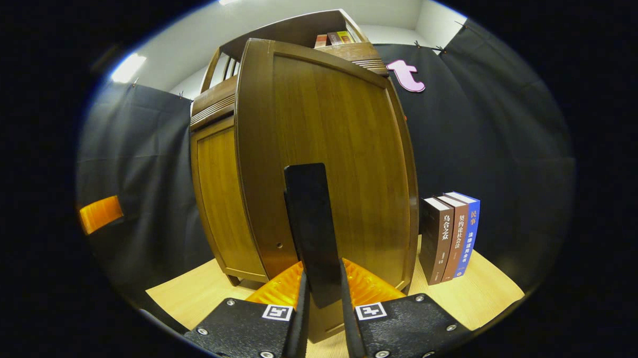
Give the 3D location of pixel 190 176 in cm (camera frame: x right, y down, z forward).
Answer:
(-96.4, -3.1, 100.4)

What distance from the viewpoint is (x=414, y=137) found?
74.0cm

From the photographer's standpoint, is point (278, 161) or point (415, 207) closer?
point (278, 161)

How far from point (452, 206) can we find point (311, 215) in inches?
15.59

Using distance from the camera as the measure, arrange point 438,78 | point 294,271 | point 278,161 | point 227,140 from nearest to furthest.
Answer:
point 294,271 → point 278,161 → point 227,140 → point 438,78

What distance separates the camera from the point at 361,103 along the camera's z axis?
22.7cm

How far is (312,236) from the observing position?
0.117 metres

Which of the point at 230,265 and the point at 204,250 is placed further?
the point at 204,250

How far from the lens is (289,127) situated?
0.161m

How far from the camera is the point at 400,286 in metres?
0.278

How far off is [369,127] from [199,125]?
0.480 meters

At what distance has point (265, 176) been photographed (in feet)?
0.477

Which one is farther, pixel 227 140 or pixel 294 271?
pixel 227 140

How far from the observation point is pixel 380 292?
76 millimetres

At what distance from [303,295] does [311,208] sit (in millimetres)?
70

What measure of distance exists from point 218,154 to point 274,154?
1.115 feet

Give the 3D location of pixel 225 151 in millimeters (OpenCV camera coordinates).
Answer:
(-247, -84, 393)

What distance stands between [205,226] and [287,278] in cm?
46.8

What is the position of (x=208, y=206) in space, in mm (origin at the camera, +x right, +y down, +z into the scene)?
(-325, 89, 413)

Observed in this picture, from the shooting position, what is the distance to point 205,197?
411 millimetres

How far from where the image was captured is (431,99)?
0.691 metres

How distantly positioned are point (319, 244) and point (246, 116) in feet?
0.451

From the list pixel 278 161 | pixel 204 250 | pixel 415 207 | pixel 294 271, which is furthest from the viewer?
pixel 204 250
